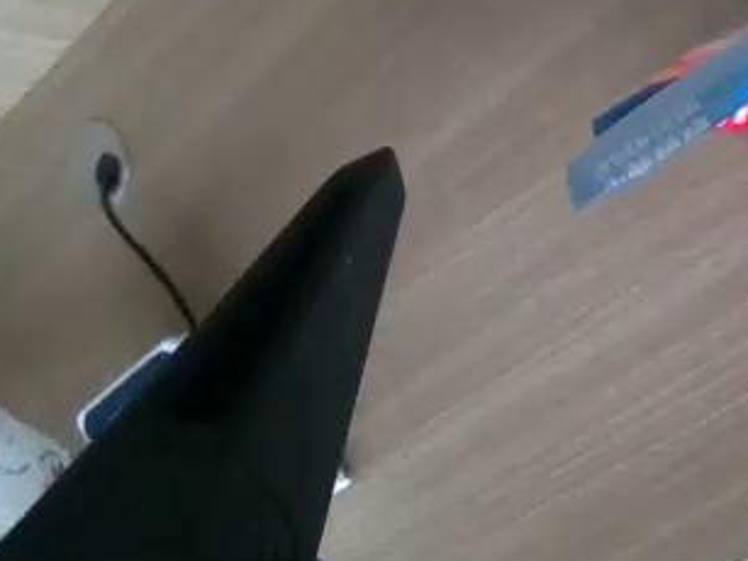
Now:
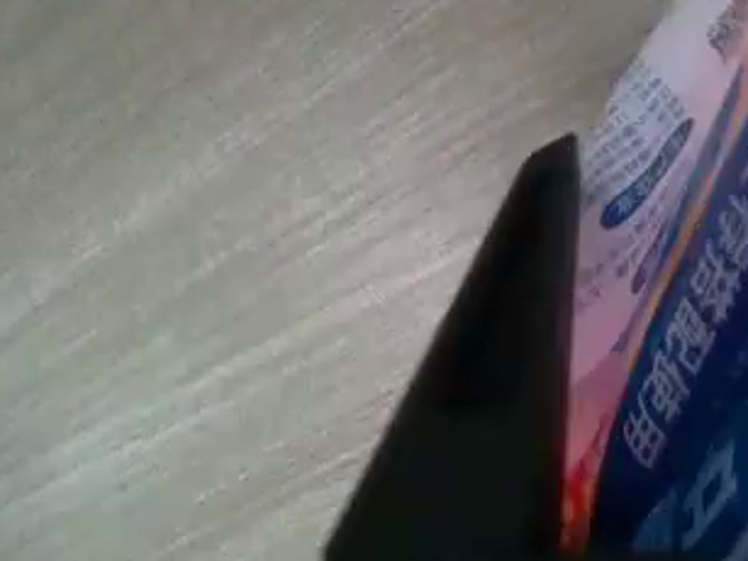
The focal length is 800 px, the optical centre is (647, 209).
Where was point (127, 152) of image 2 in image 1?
[437, 111]
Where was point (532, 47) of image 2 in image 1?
[663, 28]
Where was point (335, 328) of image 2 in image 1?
[555, 196]
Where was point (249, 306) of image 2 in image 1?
[506, 189]
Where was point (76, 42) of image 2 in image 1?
[409, 54]
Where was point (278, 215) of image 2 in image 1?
[523, 136]
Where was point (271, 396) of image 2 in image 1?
[518, 240]
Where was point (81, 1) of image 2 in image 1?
[413, 32]
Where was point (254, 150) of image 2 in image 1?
[510, 101]
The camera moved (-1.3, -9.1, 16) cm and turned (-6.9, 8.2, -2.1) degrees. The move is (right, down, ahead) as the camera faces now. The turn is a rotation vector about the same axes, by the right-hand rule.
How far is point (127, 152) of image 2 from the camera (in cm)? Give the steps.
In image 1: (437, 111)
Lens distortion: small
Without the rotation = (437, 111) rotated by (6.9, -8.2, 2.1) degrees = (308, -7)
Disparity in x = 308 - 127 = 181 px
Pixels from centre = 308 - 647 = -339 px
Depth = (focal length * move right - pixels from centre * move ahead) / disparity = (800 * (-1.3) - (-339) * 16) / 181 = (-1040 - (-5424)) / 181 = 4384 / 181 = 24.2 cm
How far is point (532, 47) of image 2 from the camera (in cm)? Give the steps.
In image 1: (663, 28)
Lens distortion: small
Without the rotation = (663, 28) rotated by (6.9, -8.2, 2.1) degrees = (555, -80)
Disparity in y = -80 - 47 = -127 px
Pixels from centre = -80 - 209 = -289 px
Depth = (focal length * move down - pixels from centre * move ahead) / disparity = (800 * (-9.1) - (-289) * 16) / (-127) = (-7280 - (-4624)) / (-127) = -2656 / (-127) = 20.9 cm
